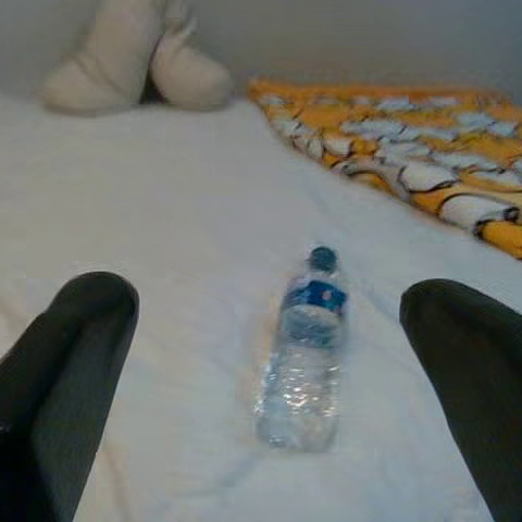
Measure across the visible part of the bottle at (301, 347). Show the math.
Real size ≈ 6.1 cm
Opposite edges: (271, 344), (340, 351)
Size in pixels = sqrt((340 - 271)^2 + (351 - 344)^2) = 69 px
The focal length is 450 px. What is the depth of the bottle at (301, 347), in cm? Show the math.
Depth = focal length * real size / size in pixels = 450 * 6.1 / 69 = 39.8 cm
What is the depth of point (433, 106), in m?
1.183
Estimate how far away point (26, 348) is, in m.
0.069
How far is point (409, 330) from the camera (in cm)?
10.5
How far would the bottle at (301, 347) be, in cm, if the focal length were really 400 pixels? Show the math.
Depth = focal length * real size / size in pixels = 400 * 6.1 / 69 = 35.4 cm
